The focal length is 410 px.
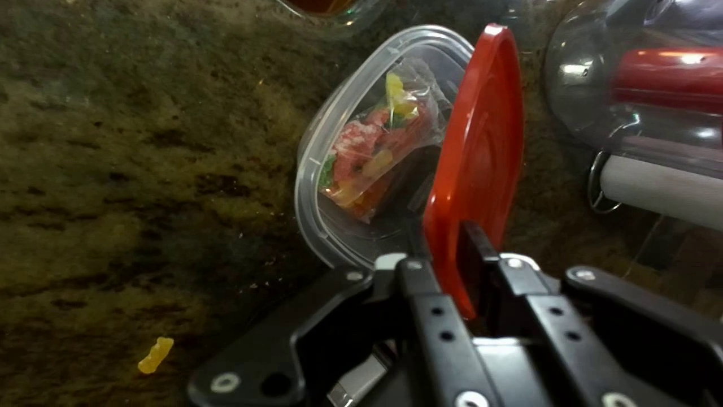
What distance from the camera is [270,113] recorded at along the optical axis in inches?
11.74

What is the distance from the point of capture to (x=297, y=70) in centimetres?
29.9

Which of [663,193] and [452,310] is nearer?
[452,310]

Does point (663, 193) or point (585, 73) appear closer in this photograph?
point (585, 73)

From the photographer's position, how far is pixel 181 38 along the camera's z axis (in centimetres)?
25.5

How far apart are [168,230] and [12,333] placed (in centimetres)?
10.7

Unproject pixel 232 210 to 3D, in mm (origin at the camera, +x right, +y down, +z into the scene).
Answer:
(-98, 3, 306)

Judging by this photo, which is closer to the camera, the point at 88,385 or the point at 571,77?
the point at 88,385

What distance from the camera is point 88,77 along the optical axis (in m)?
0.24

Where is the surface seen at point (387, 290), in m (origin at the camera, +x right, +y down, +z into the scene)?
(0.007, 0.025, 0.123)

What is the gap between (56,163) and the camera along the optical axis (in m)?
0.24

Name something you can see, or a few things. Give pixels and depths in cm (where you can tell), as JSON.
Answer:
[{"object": "red lid", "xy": [488, 146]}, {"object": "loose yellow gummy", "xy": [153, 355], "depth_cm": 30.5}, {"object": "clear plastic container", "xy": [308, 183]}]

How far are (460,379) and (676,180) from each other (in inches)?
20.82

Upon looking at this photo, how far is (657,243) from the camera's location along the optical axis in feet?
2.25

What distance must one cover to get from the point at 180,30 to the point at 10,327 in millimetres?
211

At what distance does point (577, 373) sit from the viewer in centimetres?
7.5

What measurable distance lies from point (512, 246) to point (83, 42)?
45.3 cm

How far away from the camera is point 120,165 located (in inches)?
10.21
